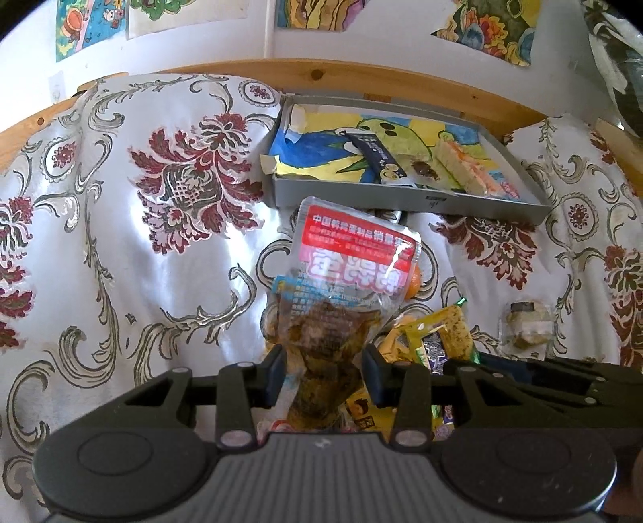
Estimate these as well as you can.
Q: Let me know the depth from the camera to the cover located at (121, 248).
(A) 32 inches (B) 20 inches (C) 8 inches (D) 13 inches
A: (C)
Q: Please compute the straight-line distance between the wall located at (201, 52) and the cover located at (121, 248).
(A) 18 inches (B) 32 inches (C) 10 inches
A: (A)
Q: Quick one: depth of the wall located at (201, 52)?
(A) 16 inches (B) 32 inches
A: (A)
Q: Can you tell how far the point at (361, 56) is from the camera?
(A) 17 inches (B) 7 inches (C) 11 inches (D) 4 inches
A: (A)
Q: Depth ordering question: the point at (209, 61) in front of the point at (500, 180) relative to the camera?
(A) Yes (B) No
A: (B)
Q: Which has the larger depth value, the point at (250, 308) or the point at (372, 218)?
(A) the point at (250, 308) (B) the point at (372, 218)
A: (A)
